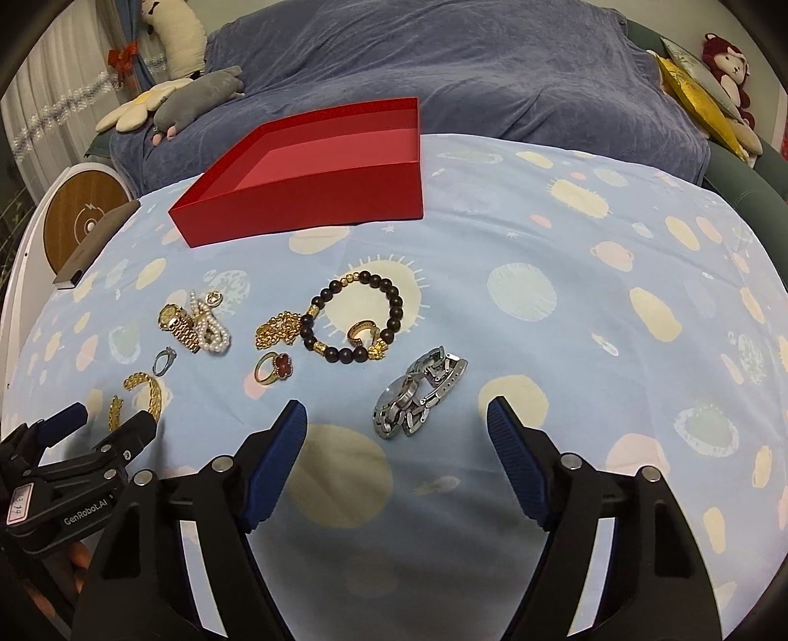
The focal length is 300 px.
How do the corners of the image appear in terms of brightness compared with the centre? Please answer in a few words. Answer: Darker than the centre.
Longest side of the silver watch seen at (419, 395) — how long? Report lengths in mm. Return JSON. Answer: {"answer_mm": 53}
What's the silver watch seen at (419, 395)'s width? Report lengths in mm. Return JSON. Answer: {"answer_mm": 22}
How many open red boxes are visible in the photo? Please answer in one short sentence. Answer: There is one open red box visible.
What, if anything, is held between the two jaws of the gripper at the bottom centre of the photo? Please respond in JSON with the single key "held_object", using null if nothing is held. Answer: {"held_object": null}
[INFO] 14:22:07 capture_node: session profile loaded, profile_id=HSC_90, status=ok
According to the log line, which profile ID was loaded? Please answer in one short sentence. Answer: The loaded profile ID was HSC_90.
